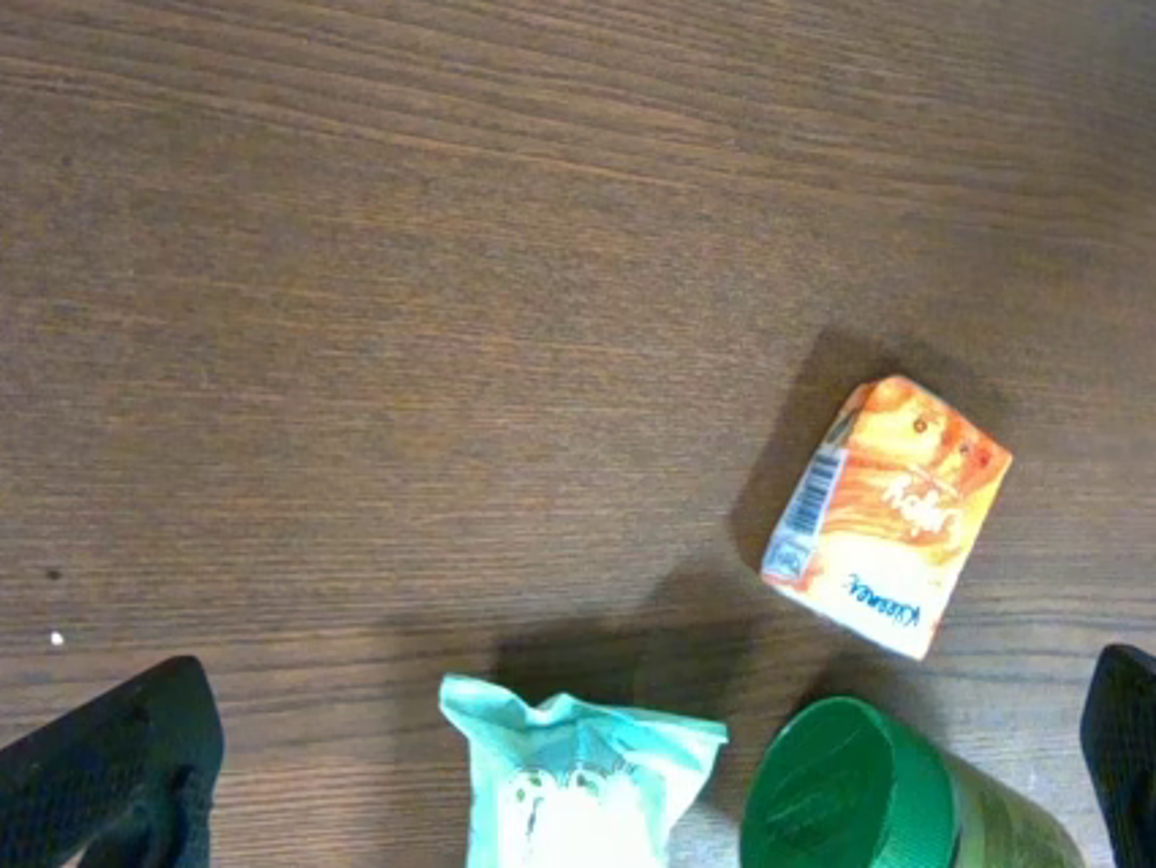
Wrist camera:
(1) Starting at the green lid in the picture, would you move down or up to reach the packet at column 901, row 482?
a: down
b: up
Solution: b
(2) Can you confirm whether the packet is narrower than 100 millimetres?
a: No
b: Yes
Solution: b
